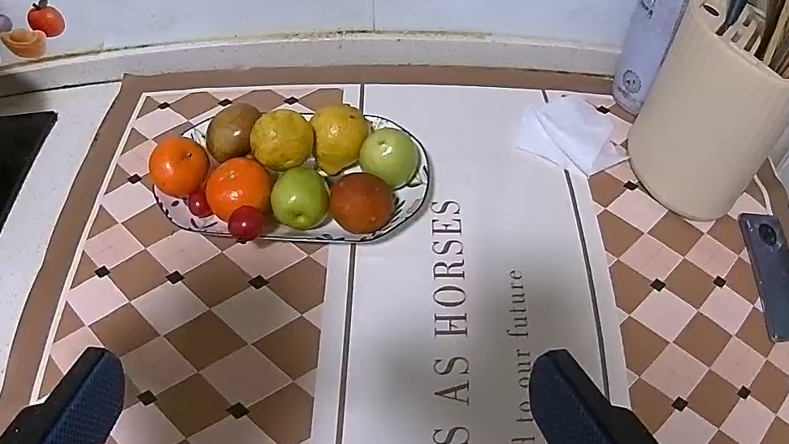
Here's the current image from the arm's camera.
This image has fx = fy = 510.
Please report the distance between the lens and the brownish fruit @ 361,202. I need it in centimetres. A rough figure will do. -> 43 centimetres.
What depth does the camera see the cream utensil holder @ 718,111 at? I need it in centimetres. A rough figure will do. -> 35 centimetres.
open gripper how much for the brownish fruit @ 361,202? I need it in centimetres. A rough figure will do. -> 6 centimetres.
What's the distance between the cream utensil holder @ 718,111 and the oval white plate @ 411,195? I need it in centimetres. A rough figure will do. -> 31 centimetres.
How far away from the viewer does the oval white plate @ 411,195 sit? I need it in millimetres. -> 472 millimetres.
